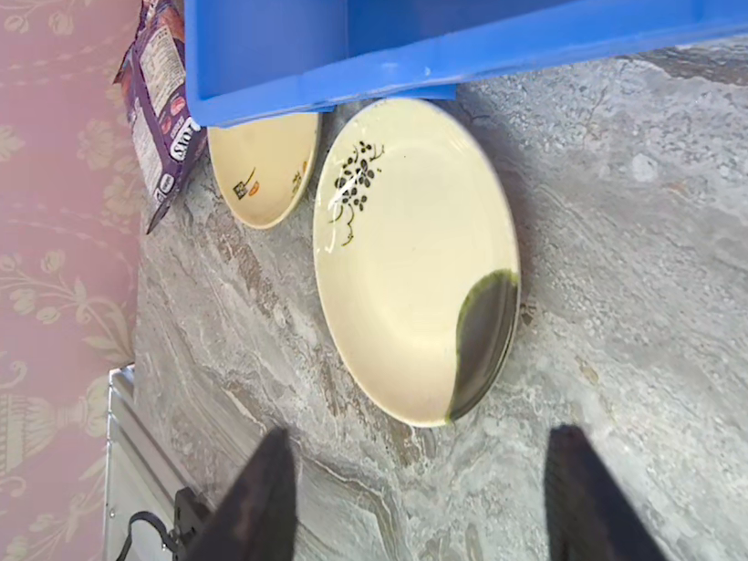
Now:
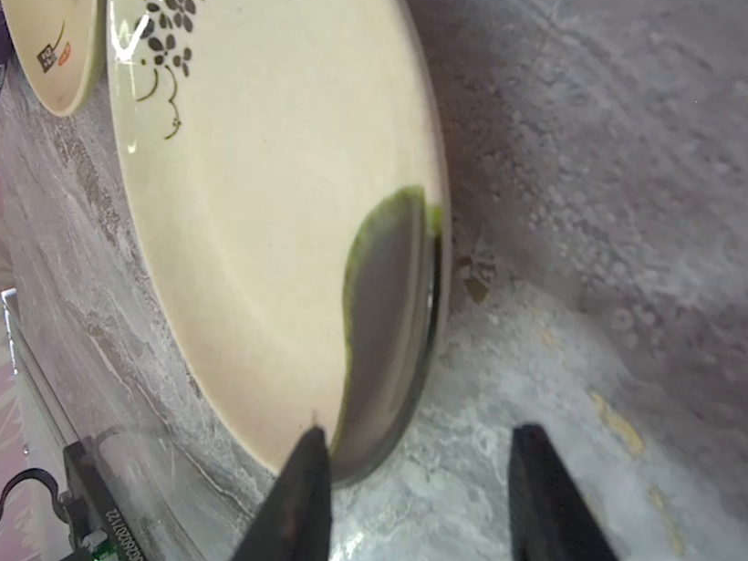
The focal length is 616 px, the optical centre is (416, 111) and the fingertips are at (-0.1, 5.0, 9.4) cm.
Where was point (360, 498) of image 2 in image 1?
[457, 445]
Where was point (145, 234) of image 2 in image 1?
[328, 297]
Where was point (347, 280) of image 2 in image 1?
[459, 319]
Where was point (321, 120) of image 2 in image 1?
[450, 239]
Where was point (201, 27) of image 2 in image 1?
[375, 186]
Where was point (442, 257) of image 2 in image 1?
[515, 303]
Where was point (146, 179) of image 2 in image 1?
[331, 266]
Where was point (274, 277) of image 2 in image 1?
[413, 322]
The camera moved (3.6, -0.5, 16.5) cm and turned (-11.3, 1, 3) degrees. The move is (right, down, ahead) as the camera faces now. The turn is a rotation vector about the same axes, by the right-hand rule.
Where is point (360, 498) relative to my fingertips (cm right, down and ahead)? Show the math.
Match in image 1: (457, 445)
Lens distortion: small
Corrected for the turn = (457, 445) rotated by (11.3, -1, -3) degrees = (456, 299)
Disparity in y = 299 - 498 = -199 px
Pixels from centre = 299 - 111 = 188 px
Depth = (focal length · move down - pixels from centre · move ahead) / disparity = (616 · (-0.5) - 188 · 16.5) / (-199) = (-308 - 3102) / (-199) = -3410 / (-199) = 17.1 cm
Right of the camera ≈ -1.6 cm
Down from the camera ≈ 10.1 cm
Offset = (right, down, depth) - fingertips = (-1.6, 10.1, 17.1) - (-0.1, 5.0, 9.4) = (-1.5, 5.1, 7.7) cm
Would the fingertips close on that exact spot? no
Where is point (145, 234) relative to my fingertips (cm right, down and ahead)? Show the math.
Match in image 1: (328, 297)
Lens distortion: small
Corrected for the turn = (328, 297) rotated by (11.3, -1, -3) degrees = (327, 175)
Disparity in x = 327 - 145 = 182 px
Pixels from centre = 327 - 416 = -89 px
Depth = (focal length · move right - pixels from centre · move ahead) / disparity = (616 · 3.6 - (-89) · 16.5) / 182 = (2217.6 - (-1468.5)) / 182 = 3686.1 / 182 = 20.3 cm
Right of the camera ≈ -9.0 cm
Down from the camera ≈ 3.8 cm
Offset = (right, down, depth) - fingertips = (-9.0, 3.8, 20.3) - (-0.1, 5.0, 9.4) = (-8.9, -1.2, 10.9) cm
Would the fingertips close on that exact spot? no
